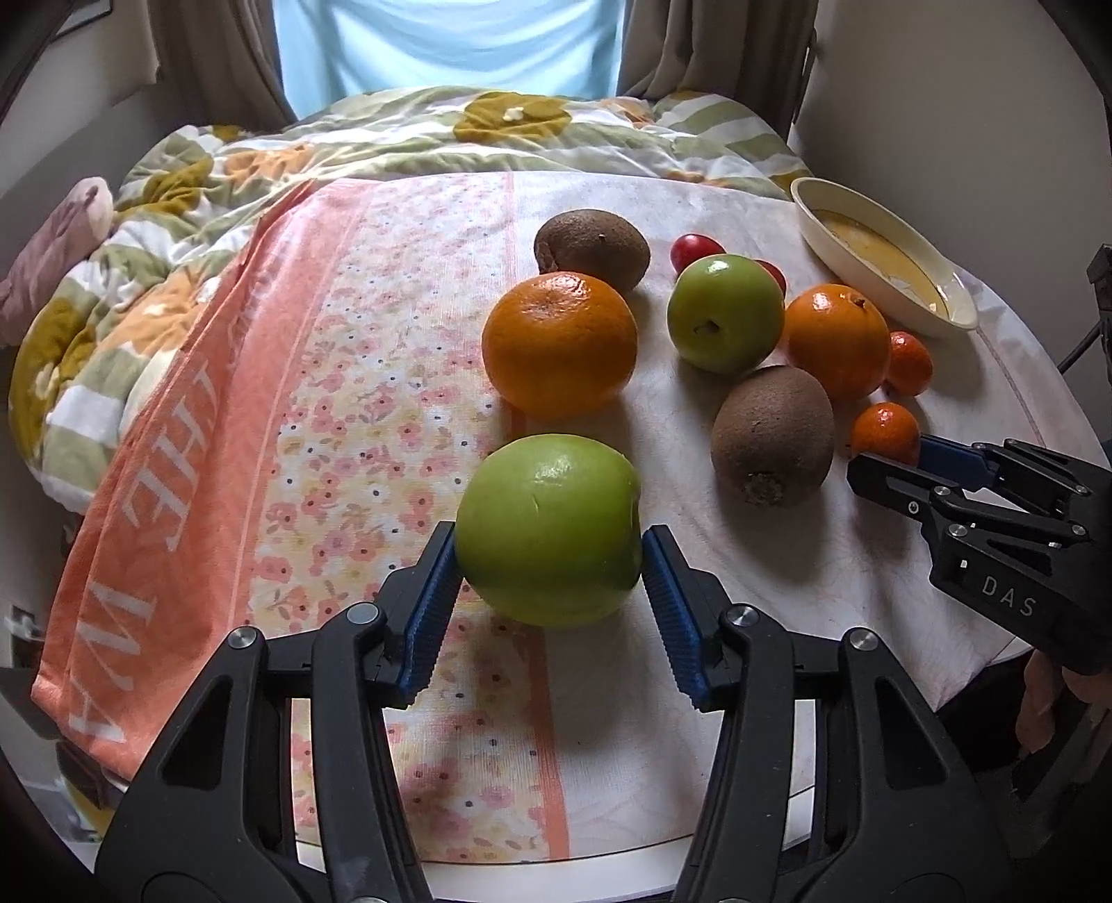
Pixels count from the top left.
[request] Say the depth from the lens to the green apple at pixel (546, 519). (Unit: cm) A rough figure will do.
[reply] 9 cm
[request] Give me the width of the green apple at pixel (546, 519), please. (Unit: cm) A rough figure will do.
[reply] 4 cm
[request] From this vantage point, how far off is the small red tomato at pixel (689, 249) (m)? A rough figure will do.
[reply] 0.21 m
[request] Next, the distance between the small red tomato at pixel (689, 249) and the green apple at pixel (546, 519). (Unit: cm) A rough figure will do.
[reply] 18 cm
